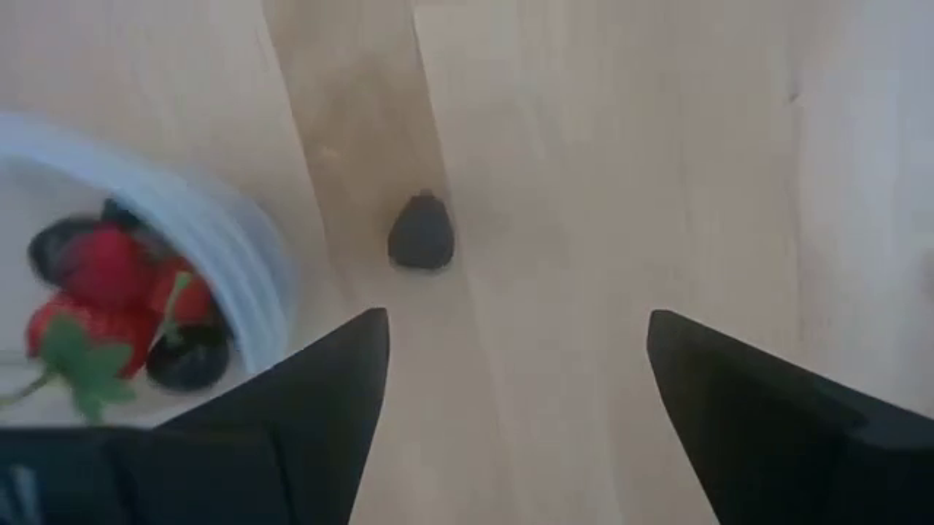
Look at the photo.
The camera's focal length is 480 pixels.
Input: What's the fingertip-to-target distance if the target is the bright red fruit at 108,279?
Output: 117mm
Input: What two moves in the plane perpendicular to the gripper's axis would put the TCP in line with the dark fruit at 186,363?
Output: left by 100mm / down by 28mm
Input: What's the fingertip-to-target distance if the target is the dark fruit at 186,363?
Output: 109mm
